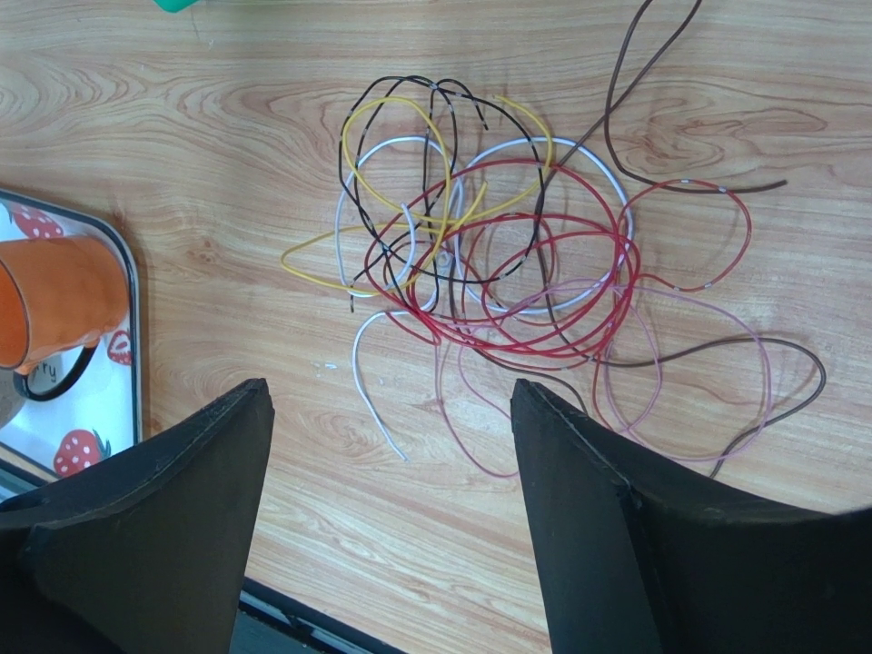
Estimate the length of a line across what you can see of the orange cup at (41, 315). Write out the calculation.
Actual size ≈ 12.2 cm
Endpoints: (37, 239), (47, 399)
Size in the image = √((47 - 37)² + (399 - 239)²) = 160 px
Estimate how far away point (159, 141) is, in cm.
41.2
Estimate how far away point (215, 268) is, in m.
0.42
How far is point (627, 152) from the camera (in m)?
0.28
